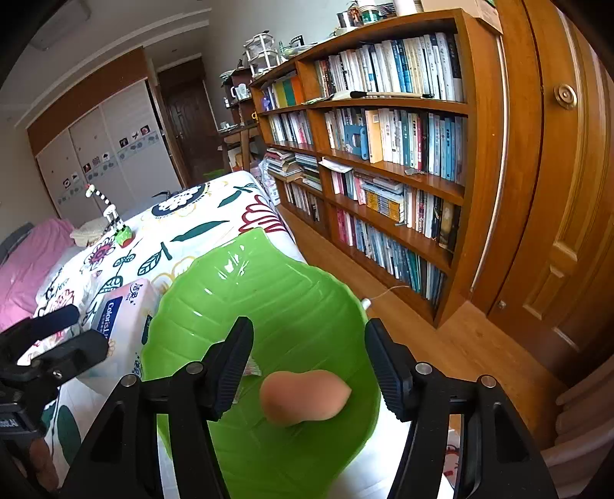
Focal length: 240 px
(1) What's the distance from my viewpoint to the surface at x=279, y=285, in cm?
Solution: 23.0 centimeters.
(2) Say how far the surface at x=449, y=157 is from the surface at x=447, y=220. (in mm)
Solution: 211 millimeters.
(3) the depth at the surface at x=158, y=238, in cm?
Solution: 39.0 centimeters.
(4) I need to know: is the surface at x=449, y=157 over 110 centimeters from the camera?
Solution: No.
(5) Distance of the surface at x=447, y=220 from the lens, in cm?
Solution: 67.9 centimeters.
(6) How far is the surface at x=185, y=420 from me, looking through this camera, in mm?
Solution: 50 millimeters.
